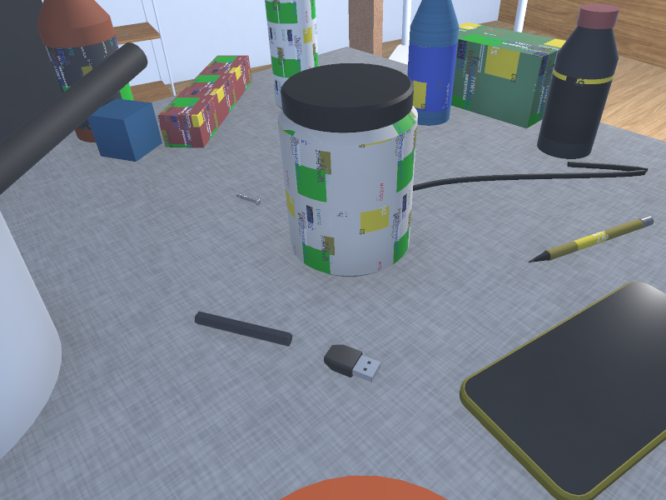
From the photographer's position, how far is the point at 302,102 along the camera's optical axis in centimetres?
28.8

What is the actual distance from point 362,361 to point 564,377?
10.7 cm

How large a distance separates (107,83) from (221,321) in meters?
0.19

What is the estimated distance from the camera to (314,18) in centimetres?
54.4

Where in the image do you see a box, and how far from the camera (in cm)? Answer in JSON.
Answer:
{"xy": [205, 102], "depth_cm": 53.1}

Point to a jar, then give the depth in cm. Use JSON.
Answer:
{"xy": [348, 166], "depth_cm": 29.6}

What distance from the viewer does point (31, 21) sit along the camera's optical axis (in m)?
1.36

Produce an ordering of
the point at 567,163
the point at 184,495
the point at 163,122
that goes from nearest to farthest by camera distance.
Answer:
the point at 184,495 → the point at 567,163 → the point at 163,122

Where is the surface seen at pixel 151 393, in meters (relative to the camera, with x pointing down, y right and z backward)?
(0.079, -0.100, -0.281)

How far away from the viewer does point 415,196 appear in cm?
43.6

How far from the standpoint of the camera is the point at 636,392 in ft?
0.85

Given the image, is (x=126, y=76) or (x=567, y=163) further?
(x=567, y=163)

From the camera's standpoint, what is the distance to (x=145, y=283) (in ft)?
1.17

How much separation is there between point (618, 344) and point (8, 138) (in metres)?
0.38

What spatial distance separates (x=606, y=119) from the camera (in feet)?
7.76

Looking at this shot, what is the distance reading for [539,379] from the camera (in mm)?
269

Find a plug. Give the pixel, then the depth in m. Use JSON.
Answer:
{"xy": [351, 362], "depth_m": 0.283}

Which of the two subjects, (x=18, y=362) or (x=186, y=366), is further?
(x=186, y=366)

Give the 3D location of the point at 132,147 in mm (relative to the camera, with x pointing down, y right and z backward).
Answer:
(-101, -196, -498)

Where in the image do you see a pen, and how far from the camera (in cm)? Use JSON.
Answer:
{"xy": [593, 239], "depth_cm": 36.7}

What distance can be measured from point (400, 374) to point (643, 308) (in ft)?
0.51
